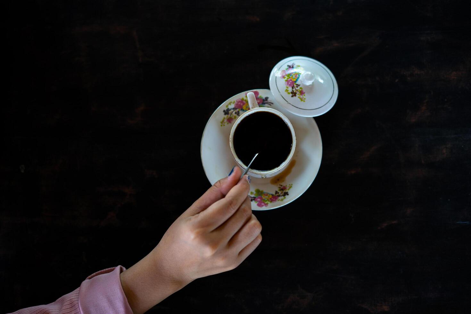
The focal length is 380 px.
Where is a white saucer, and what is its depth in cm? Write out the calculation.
Position in the image: (260, 186)
Edge pixels: (206, 125), (315, 177)
Span in the image = √((315 − 206)² + (177 − 125)²) = 121 px
Physical span ≈ 14.4 cm
Depth = focal length × physical span / span in the image = 380 × 14.4 / 121 = 45.2 cm
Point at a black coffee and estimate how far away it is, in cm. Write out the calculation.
Position in the image: (262, 141)
Edge pixels: (238, 124), (287, 157)
Span in the image = √((287 − 238)² + (157 − 124)²) = 59 px
Physical span ≈ 6.8 cm
Depth = focal length × physical span / span in the image = 380 × 6.8 / 59 = 43.8 cm
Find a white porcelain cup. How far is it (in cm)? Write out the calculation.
Position in the image: (253, 111)
Edge pixels: (250, 92), (269, 176)
Span in the image = √((269 − 250)² + (176 − 92)²) = 86 px
Physical span ≈ 9.8 cm
Depth = focal length × physical span / span in the image = 380 × 9.8 / 86 = 43.3 cm
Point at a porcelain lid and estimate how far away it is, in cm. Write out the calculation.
Position in the image: (303, 86)
Edge pixels: (271, 71), (334, 101)
Span in the image = √((334 − 271)² + (101 − 71)²) = 70 px
Physical span ≈ 8.2 cm
Depth = focal length × physical span / span in the image = 380 × 8.2 / 70 = 44.5 cm
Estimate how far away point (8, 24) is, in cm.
49.4
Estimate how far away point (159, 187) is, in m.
0.480
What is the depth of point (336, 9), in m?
0.481
